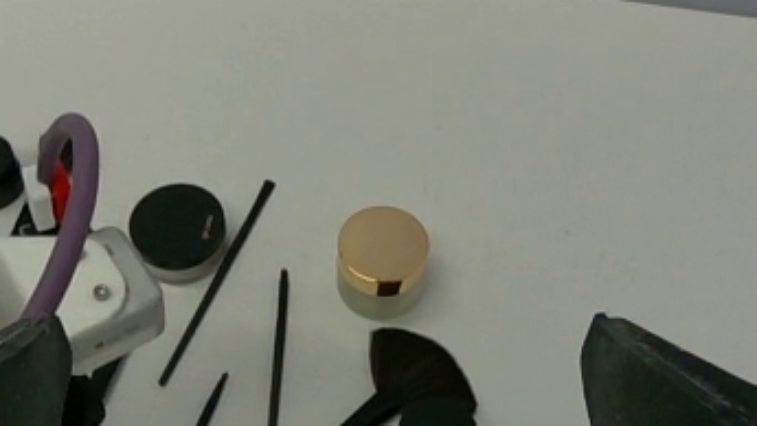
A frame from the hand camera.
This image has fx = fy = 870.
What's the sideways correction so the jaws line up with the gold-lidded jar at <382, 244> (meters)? Looks like 0.036 m right.
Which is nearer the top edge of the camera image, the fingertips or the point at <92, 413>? The fingertips are closer to the top edge than the point at <92, 413>.
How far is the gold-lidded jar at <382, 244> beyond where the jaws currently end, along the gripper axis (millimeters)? 244 mm ahead.
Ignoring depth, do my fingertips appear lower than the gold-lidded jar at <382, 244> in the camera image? Yes.
